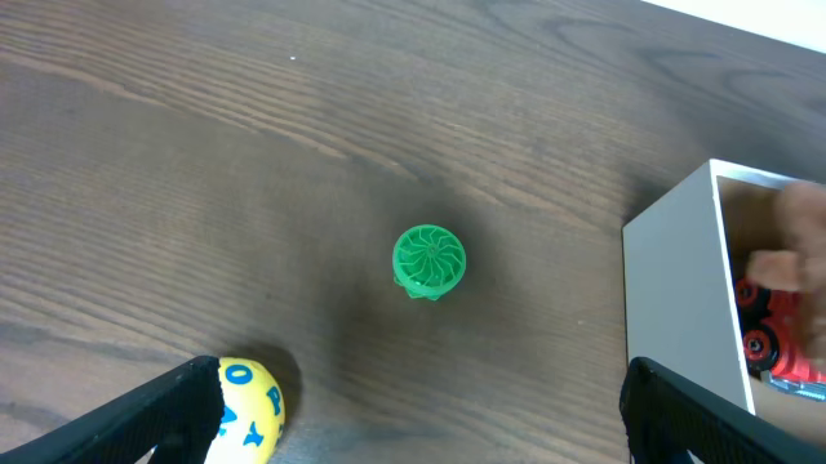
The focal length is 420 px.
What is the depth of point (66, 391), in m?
0.250
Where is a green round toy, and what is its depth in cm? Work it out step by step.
Position in the image: (429, 251)
Endpoints: (401, 235), (452, 286)
Span in pixels = sqrt((452 - 401)^2 + (286 - 235)^2) = 72 px
True span ≈ 5.0 cm
Distance from the camera = focal length * true span / span in pixels = 420 * 5.0 / 72 = 29.2 cm
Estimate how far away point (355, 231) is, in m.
0.323
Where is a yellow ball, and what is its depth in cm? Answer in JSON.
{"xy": [251, 431], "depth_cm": 20.6}
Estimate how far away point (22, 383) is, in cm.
24.9
